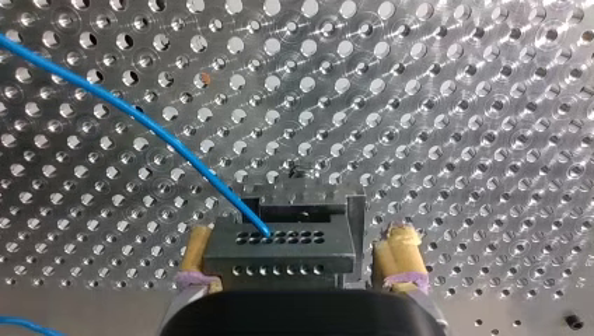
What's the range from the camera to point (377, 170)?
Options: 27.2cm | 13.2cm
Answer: 27.2cm
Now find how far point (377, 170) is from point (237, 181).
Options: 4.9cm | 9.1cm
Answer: 9.1cm
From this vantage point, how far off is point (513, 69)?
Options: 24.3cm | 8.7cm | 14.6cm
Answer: 24.3cm
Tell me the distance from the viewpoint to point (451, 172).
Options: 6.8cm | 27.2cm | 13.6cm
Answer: 27.2cm
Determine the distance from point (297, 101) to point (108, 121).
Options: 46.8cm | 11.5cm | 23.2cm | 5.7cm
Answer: 11.5cm
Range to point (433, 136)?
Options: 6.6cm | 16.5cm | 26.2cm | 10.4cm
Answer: 26.2cm
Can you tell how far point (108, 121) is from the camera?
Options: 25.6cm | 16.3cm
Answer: 25.6cm
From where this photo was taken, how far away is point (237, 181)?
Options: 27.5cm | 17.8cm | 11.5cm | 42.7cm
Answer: 27.5cm
